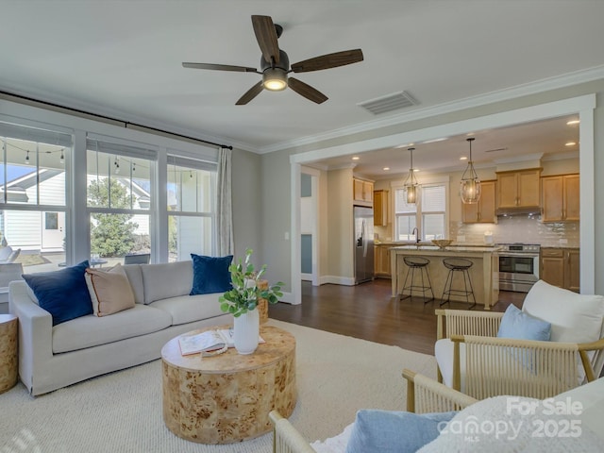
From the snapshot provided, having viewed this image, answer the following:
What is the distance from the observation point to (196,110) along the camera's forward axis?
412 cm

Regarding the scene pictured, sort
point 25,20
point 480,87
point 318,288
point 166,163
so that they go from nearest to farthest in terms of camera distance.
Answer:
point 25,20 < point 480,87 < point 166,163 < point 318,288

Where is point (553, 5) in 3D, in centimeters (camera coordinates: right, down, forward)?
(172, -152, 219)

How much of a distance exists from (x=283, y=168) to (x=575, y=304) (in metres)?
4.55

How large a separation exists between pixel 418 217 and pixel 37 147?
7626 millimetres

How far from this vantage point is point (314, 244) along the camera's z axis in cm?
752

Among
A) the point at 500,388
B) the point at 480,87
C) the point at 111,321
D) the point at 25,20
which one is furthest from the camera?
the point at 480,87

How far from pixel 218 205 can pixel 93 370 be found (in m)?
2.96

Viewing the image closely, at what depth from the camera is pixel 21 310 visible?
2611mm

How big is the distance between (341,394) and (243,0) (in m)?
2.88

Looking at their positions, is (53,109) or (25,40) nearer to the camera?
(25,40)

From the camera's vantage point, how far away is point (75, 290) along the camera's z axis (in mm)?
2877

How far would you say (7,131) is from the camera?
3326mm

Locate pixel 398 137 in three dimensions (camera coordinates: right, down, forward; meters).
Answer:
(1.31, -1.21, 4.34)

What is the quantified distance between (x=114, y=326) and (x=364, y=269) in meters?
5.87

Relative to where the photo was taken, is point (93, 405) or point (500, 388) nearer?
point (500, 388)

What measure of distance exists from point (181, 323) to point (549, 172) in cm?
740

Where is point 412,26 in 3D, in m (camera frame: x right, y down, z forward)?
(0.84, -1.51, 2.43)

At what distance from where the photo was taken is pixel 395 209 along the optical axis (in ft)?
28.5

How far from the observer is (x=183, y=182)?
4.96m

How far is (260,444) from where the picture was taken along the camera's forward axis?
1.90 meters

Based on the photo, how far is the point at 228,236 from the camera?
5.30 m

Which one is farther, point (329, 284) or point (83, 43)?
point (329, 284)
